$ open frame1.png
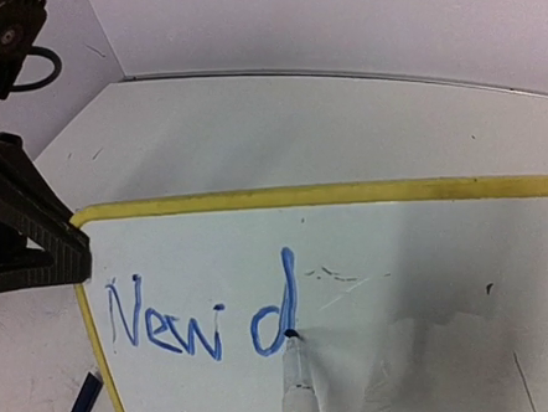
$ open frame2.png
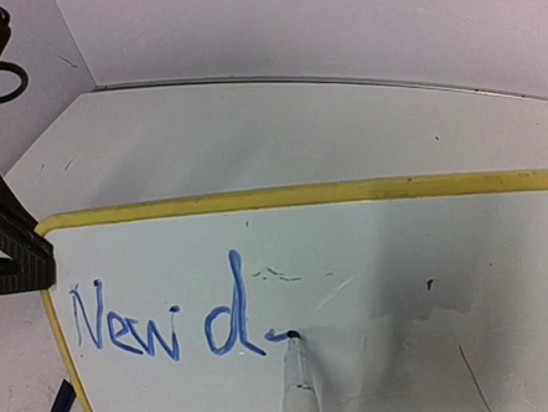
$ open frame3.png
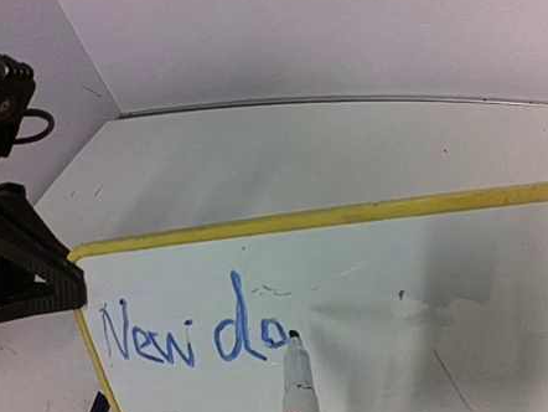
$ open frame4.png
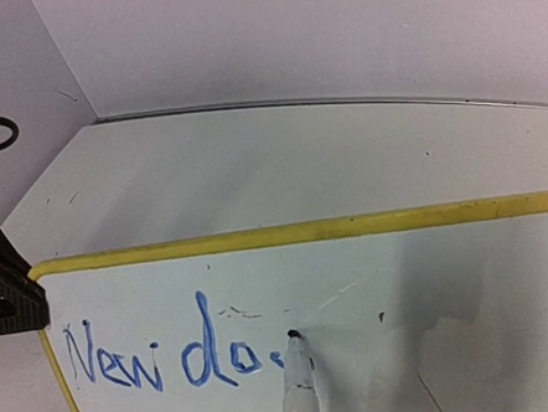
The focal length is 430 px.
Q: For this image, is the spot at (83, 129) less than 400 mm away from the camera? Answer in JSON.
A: {"result": false}
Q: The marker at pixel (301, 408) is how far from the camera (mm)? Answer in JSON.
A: {"result_mm": 94}
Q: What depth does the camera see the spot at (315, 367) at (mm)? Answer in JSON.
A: {"result_mm": 141}
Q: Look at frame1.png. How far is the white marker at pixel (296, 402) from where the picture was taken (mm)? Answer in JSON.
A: {"result_mm": 103}
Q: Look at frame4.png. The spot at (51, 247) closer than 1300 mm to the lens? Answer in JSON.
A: {"result": true}
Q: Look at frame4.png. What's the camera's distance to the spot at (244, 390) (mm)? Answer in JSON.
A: {"result_mm": 152}
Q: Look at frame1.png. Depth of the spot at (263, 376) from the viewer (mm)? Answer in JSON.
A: {"result_mm": 147}
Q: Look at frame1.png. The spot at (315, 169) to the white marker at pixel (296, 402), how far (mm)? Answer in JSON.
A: {"result_mm": 352}
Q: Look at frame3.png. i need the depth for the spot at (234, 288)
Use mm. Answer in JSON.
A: {"result_mm": 164}
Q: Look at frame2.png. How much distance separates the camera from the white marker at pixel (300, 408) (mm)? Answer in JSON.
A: {"result_mm": 99}
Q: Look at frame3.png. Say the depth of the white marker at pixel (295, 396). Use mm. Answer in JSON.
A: {"result_mm": 106}
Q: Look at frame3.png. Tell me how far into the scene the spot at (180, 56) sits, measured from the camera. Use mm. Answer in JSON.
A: {"result_mm": 701}
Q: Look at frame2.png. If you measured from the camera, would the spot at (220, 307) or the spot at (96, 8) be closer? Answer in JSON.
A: {"result": "spot at (220, 307)"}
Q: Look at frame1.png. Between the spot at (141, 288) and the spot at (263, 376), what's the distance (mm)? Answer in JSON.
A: {"result_mm": 56}
